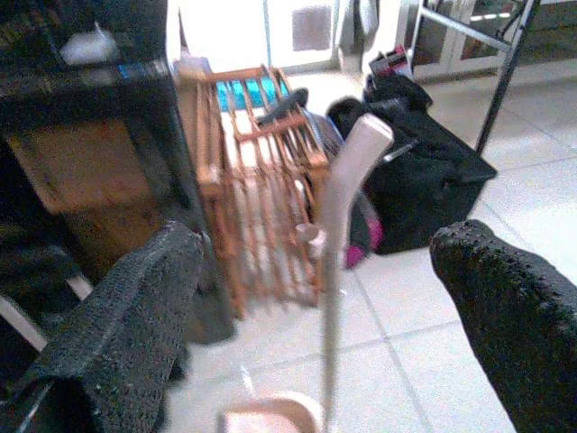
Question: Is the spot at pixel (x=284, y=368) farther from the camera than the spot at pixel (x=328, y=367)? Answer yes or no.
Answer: Yes.

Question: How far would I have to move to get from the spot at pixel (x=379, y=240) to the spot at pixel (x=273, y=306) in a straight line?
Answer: Around 36.8 cm.

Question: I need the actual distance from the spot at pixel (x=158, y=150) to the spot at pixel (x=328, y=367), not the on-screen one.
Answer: Around 39.1 cm.

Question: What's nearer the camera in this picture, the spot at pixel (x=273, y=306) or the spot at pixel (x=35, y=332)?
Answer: The spot at pixel (x=35, y=332).

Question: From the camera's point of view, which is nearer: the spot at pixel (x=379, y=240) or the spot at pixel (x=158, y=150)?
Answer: The spot at pixel (x=158, y=150).

